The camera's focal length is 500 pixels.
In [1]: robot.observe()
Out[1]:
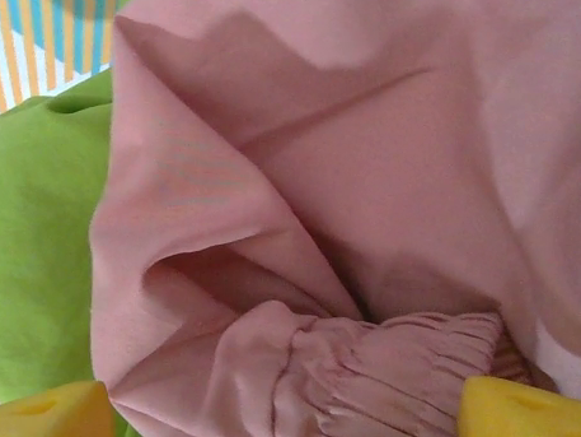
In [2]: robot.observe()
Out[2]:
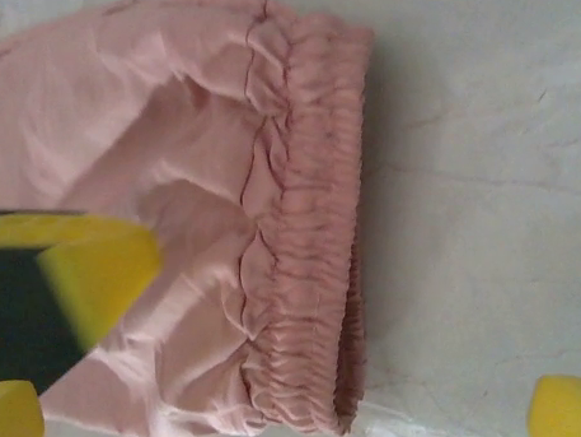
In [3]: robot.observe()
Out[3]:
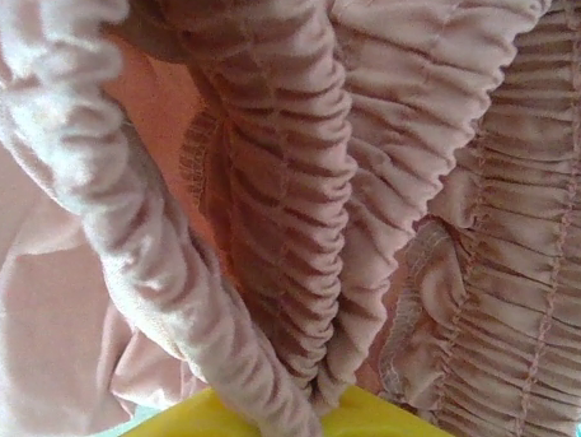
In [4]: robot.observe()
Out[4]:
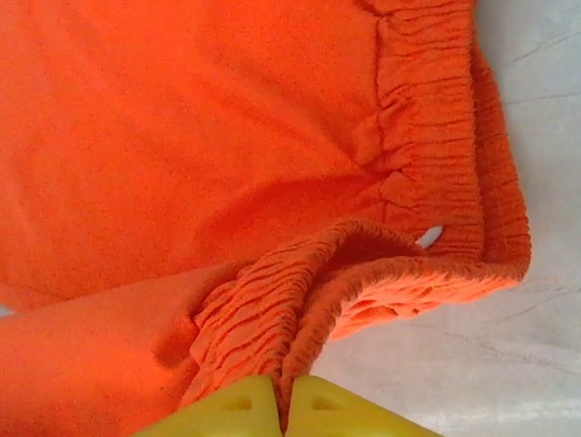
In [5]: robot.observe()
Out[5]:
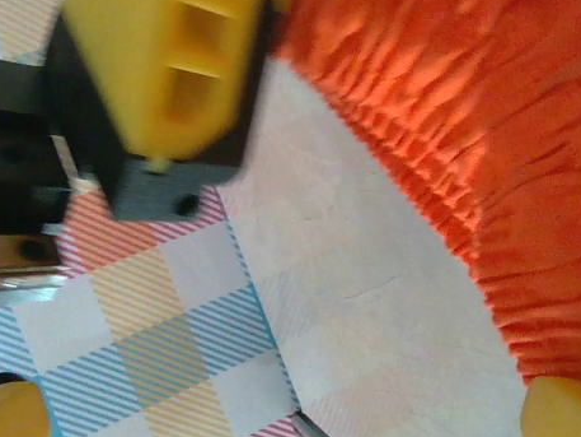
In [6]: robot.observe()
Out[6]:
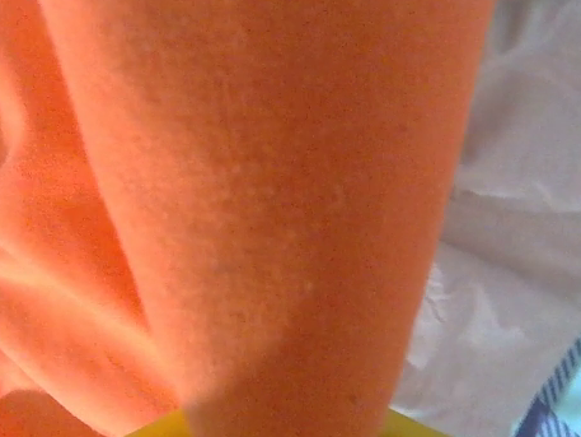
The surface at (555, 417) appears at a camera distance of 0.45 m.
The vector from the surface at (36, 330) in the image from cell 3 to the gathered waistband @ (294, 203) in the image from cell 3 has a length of 0.28 m.
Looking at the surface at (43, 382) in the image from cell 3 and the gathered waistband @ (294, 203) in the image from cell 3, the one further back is the surface at (43, 382) in the image from cell 3.
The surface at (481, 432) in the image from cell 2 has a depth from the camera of 0.18 m.
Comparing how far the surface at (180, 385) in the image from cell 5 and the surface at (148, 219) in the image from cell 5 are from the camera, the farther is the surface at (180, 385) in the image from cell 5.
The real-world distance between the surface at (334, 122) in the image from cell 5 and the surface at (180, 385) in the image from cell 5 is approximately 0.46 m.
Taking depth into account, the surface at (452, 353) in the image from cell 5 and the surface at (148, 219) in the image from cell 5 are 0.16 m apart.
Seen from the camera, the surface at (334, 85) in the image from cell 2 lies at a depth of 0.17 m.
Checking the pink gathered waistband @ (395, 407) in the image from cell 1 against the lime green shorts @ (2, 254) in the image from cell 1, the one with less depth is the pink gathered waistband.
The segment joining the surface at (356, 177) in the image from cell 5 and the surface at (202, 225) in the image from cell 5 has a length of 0.40 m.
